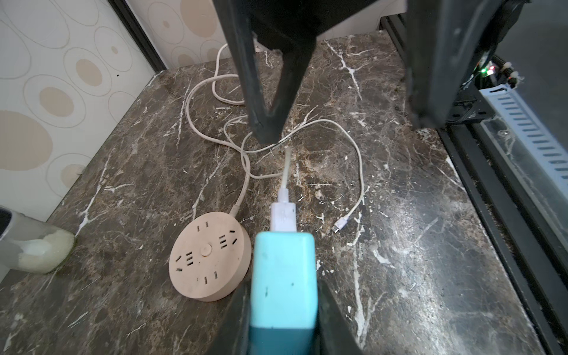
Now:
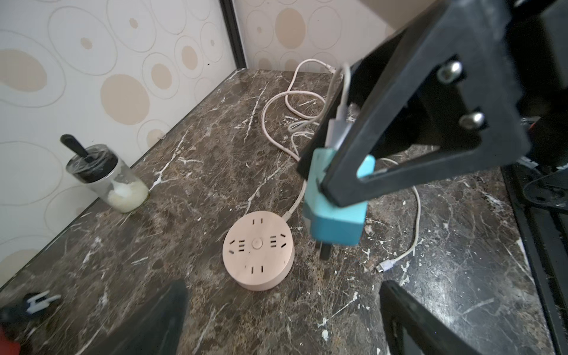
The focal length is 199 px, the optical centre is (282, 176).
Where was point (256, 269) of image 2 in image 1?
[210, 278]
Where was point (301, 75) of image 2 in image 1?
[225, 62]
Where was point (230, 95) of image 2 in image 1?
[152, 103]
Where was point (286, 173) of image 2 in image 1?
[227, 166]
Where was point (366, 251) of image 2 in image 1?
[321, 216]
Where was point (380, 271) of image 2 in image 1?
[336, 230]
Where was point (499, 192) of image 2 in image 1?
[424, 121]
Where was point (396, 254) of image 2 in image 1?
[347, 209]
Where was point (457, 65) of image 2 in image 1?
out of view
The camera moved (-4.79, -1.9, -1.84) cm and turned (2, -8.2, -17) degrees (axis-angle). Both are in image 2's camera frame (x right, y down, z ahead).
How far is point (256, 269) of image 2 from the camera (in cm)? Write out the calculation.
Same point in image 1: (210, 278)
Lens distortion: small, but non-square pixels can throw off triangulation
Estimated depth ≈ 26.0 cm
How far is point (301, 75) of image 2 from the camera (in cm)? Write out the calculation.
Same point in image 1: (225, 62)
Lens distortion: small, but non-square pixels can throw off triangulation
Estimated depth ≈ 63.7 cm
